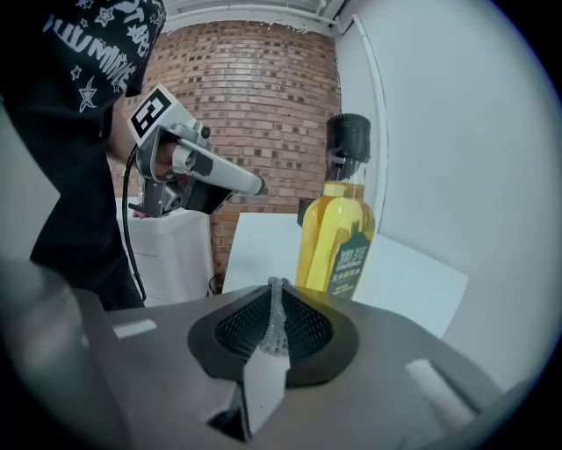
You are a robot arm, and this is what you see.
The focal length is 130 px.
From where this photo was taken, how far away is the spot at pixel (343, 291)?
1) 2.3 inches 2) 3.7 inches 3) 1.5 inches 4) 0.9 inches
2) 3.7 inches
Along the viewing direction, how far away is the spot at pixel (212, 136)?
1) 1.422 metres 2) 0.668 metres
2) 0.668 metres
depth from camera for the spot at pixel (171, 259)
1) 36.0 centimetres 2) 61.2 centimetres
1) 36.0 centimetres
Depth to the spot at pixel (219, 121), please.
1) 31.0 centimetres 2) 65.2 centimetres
2) 65.2 centimetres
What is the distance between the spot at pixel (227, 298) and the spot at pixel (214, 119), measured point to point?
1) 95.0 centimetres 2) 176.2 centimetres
1) 95.0 centimetres
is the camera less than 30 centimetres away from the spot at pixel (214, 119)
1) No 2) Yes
1) No
